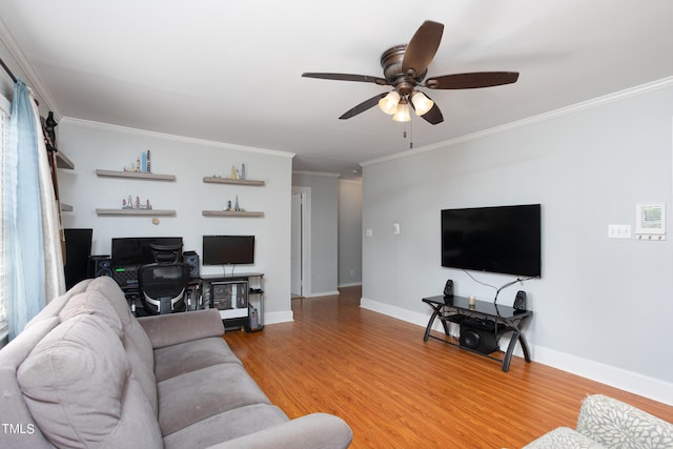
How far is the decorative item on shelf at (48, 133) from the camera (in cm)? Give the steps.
Opposite edges: (48, 111), (55, 152)
Physical size ≈ 33.6 cm
Size in the image = √((55 - 48)² + (152 - 111)²) = 42 px
Focal length ≈ 340 px
Distance = focal length · physical size / size in the image = 340 · 33.6 / 42 = 272.0 cm
